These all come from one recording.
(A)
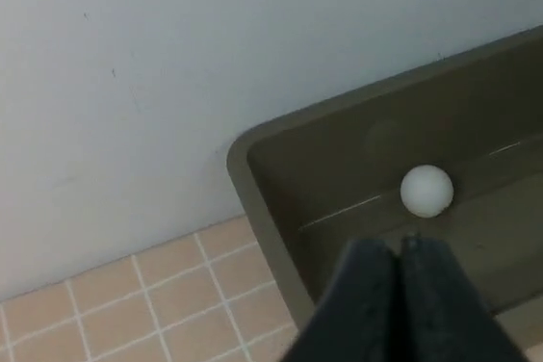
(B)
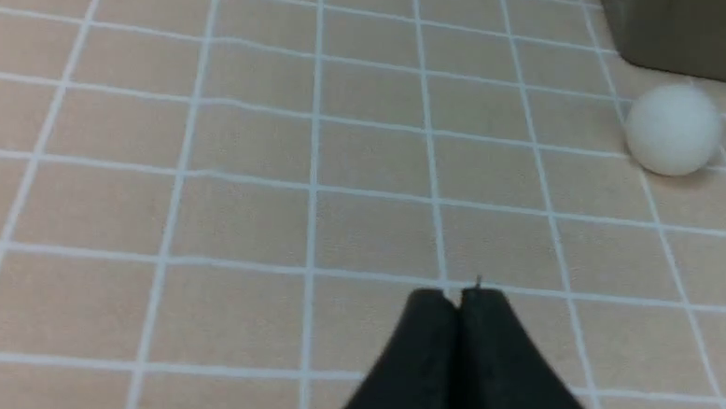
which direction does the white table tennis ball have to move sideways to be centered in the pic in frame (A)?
Left.
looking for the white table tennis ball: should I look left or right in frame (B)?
Right.
